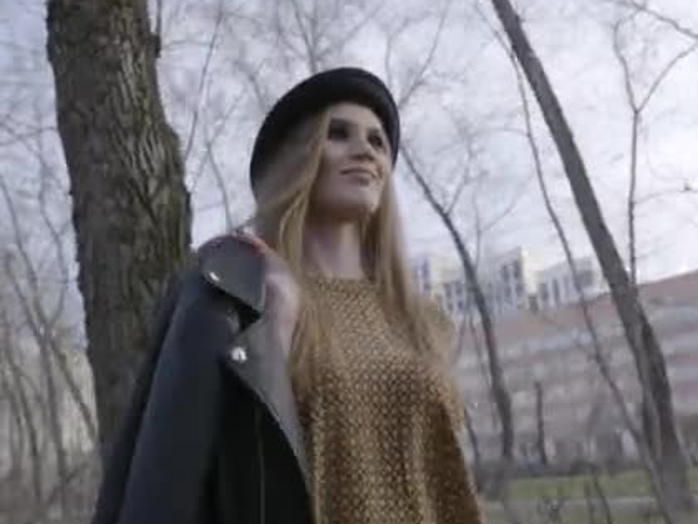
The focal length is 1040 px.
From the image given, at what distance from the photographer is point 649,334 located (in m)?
10.5

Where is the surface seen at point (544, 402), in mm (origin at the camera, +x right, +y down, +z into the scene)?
(2894, 2075, 15300)

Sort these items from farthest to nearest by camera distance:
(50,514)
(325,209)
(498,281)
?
1. (498,281)
2. (50,514)
3. (325,209)

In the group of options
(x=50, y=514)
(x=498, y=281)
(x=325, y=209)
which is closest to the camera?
(x=325, y=209)

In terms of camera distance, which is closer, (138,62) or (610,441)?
(138,62)

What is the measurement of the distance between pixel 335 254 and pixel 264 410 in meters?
0.43

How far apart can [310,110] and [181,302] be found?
0.47m

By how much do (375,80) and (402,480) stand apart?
726 mm

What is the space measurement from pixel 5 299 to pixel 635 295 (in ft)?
51.7

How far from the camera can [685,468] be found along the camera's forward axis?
33.1 ft

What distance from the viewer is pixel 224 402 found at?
4.84 feet

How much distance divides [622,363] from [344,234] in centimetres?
923

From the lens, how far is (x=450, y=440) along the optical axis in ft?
5.73

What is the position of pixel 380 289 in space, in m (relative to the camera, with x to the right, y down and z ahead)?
(0.06, 0.05, 1.84)

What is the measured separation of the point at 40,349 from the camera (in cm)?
2311

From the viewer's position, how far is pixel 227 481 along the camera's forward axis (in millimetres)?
1468

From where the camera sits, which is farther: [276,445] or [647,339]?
[647,339]

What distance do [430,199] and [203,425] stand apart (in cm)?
2136

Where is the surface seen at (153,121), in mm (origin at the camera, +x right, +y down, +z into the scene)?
(-614, -441, 3322)

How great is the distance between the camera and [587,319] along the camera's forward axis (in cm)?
914

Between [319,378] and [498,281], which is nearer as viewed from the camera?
[319,378]

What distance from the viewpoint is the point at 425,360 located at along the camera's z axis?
1755 mm

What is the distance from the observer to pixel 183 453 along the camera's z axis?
1428mm
